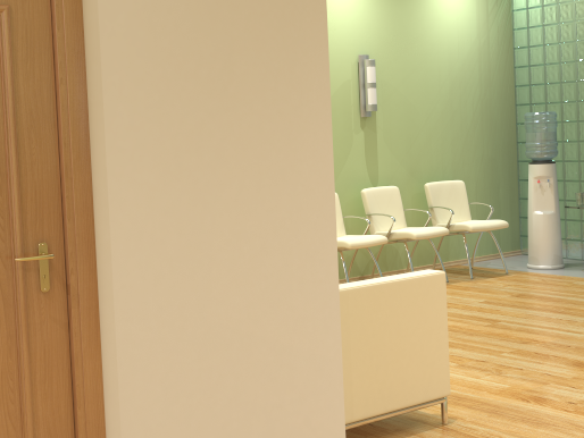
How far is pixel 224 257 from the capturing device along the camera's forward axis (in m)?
3.54

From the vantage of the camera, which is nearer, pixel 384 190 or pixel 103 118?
pixel 103 118

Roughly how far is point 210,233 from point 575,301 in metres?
5.26

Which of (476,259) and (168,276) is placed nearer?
(168,276)

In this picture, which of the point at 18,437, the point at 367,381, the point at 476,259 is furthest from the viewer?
the point at 476,259

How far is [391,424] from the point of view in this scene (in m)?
4.96

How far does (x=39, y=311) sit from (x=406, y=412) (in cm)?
219

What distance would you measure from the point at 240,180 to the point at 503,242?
25.0 feet

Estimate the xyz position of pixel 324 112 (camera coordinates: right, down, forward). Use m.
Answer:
(0.12, -0.40, 3.80)

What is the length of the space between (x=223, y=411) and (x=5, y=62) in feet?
4.68

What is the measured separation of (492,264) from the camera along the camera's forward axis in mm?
10280

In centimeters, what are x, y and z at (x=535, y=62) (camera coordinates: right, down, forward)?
(253, -163, 1057)

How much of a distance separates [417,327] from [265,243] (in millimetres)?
1372

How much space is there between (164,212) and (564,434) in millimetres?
2373

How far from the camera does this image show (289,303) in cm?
373

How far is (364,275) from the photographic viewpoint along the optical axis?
9.56 m

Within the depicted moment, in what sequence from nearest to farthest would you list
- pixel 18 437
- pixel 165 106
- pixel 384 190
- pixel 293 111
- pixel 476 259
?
pixel 18 437 < pixel 165 106 < pixel 293 111 < pixel 384 190 < pixel 476 259

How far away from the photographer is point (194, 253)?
136 inches

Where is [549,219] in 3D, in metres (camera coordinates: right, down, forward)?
(2.45, 0.00, 9.78)

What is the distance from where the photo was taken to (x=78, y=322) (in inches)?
125

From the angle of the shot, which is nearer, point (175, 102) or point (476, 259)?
point (175, 102)

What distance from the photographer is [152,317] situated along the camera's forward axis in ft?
11.0

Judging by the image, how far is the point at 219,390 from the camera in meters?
3.55
